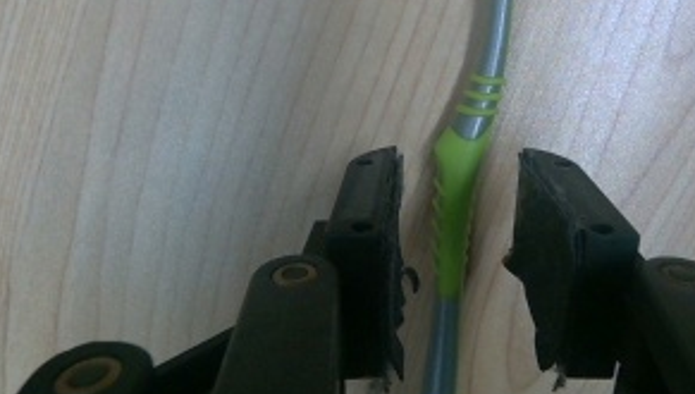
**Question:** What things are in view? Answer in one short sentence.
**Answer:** A green and grey toothbrush handle lies on a pale wood-grain surface between two black gripper jaws.

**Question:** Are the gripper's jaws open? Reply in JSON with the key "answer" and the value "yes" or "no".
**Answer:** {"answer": "yes"}

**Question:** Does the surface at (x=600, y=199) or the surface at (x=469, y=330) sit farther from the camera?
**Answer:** The surface at (x=469, y=330) is the farther one.

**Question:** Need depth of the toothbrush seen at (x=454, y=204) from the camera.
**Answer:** 11.5 cm.

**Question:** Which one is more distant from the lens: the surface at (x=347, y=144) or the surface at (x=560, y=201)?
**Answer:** the surface at (x=347, y=144)

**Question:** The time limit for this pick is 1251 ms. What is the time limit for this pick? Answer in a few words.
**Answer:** 1251 ms

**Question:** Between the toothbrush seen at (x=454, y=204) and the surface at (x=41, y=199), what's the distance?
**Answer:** Roughly 10.2 cm.

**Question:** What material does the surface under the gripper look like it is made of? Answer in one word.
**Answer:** Wood

